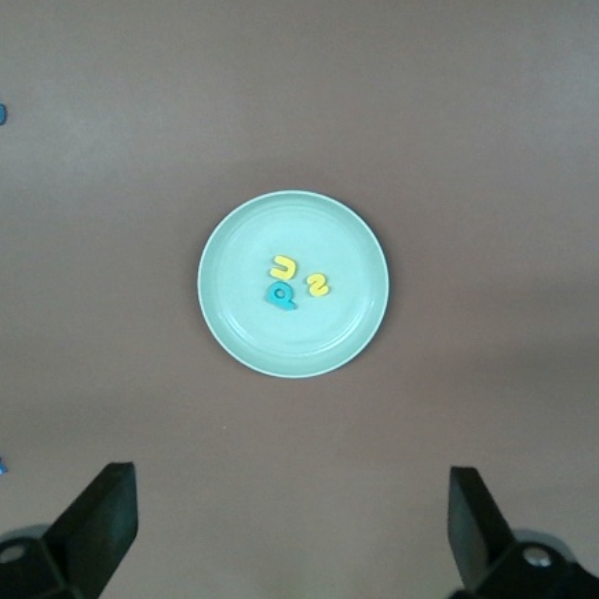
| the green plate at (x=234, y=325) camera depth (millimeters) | 577 |
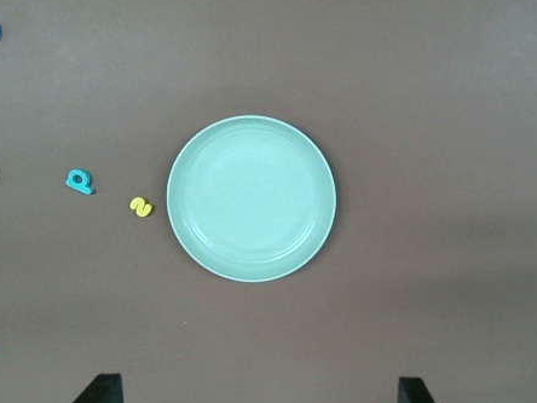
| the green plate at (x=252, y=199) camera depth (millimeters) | 567 |
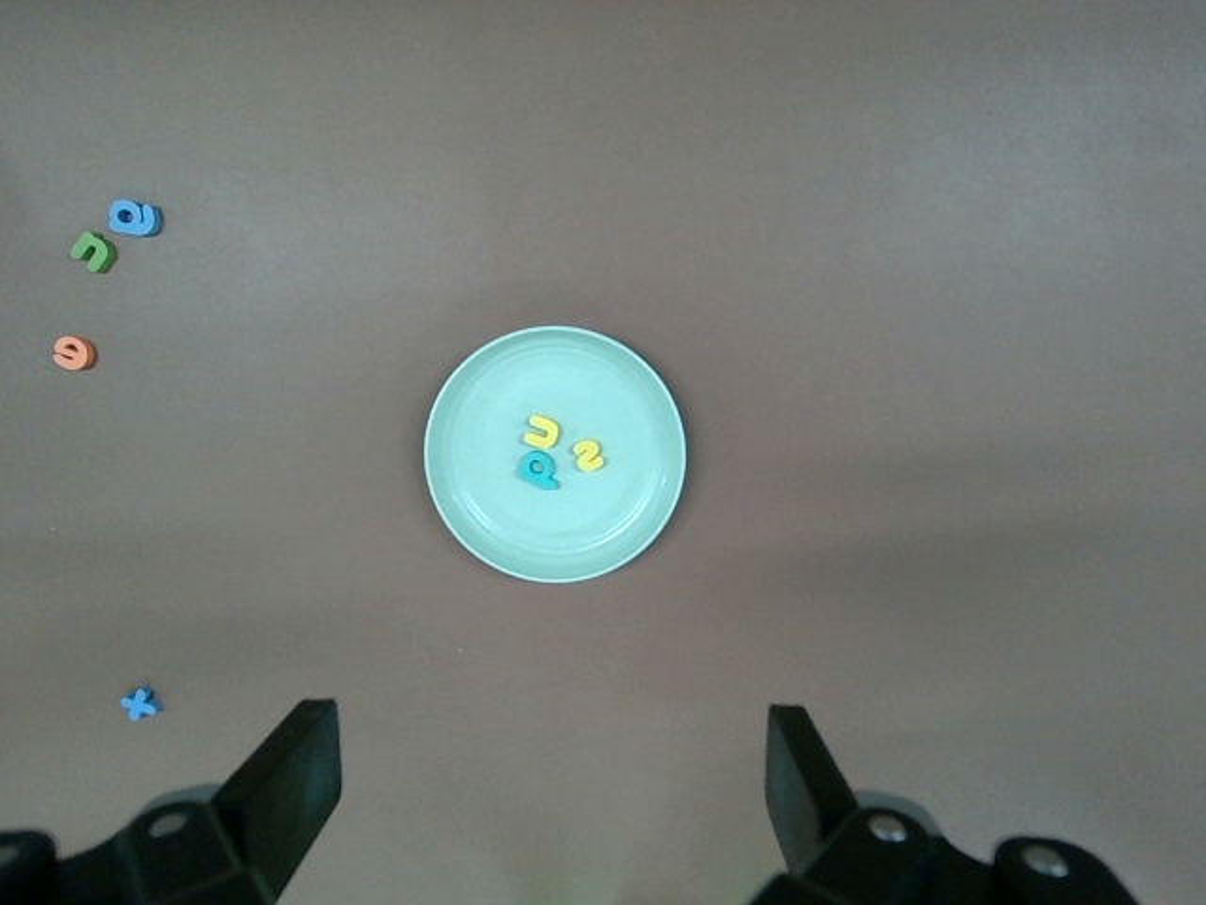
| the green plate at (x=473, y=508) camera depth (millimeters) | 576 |
